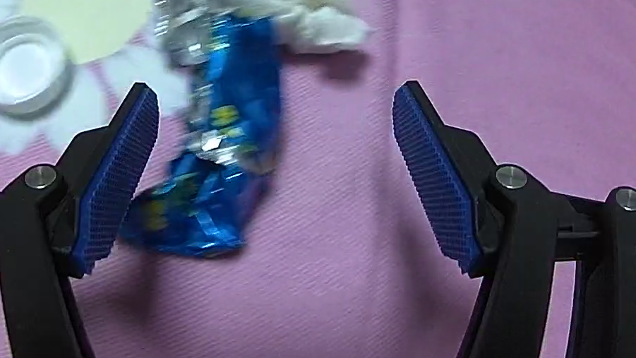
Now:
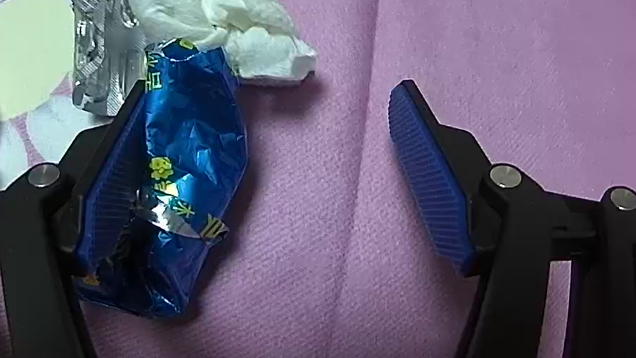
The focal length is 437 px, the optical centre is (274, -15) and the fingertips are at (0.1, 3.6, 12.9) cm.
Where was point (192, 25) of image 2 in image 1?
[281, 1]
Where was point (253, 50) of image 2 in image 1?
[329, 24]
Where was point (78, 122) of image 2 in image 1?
[155, 69]
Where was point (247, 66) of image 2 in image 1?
[326, 36]
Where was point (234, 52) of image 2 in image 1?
[315, 25]
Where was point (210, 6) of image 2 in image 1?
out of view
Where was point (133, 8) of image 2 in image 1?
out of view
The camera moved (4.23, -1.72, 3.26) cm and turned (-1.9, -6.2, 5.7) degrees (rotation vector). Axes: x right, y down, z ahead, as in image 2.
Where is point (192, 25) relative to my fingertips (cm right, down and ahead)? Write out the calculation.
In image 1: (281, 1)
Lens distortion: small
Without the rotation = (281, 1) rotated by (1.9, 6.2, -5.7) degrees = (329, -17)
Disparity in x = 329 - 192 = 137 px
Pixels from centre = 329 - 274 = 55 px
Depth = (focal length · move right - pixels from centre · move ahead) / disparity = (437 · 4.23 - 55 · 3.26) / 137 = (1848.51 - 179.3) / 137 = 1669.21 / 137 = 12.2 cm
Right of the camera = (x - centre x) · depth / focal length = (192 - 274) · 12.2 / 437 = -2.3 cm
Down from the camera = (y - centre y) · depth / focal length = (25 - (-15)) · 12.2 / 437 = 1.1 cm
From the fingertips = (right, down, depth) - fingertips = (-2.3, 1.1, 12.2) - (0.1, 3.6, 12.9) = (-2.4, -2.5, -0.7) cm
Between the fingers? no
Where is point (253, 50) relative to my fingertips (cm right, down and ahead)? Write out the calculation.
In image 1: (329, 24)
Lens distortion: small
Without the rotation = (329, 24) rotated by (1.9, 6.2, -5.7) degrees = (381, 2)
Disparity in x = 381 - 253 = 128 px
Pixels from centre = 381 - 274 = 107 px
Depth = (focal length · move right - pixels from centre · move ahead) / disparity = (437 · 4.23 - 107 · 3.26) / 128 = (1848.51 - 348.82) / 128 = 1499.69 / 128 = 11.7 cm
Right of the camera = (x - centre x) · depth / focal length = (253 - 274) · 11.7 / 437 = -0.6 cm
Down from the camera = (y - centre y) · depth / focal length = (50 - (-15)) · 11.7 / 437 = 1.7 cm
From the fingertips = (right, down, depth) - fingertips = (-0.6, 1.7, 11.7) - (0.1, 3.6, 12.9) = (-0.7, -1.9, -1.2) cm
Between the fingers? no
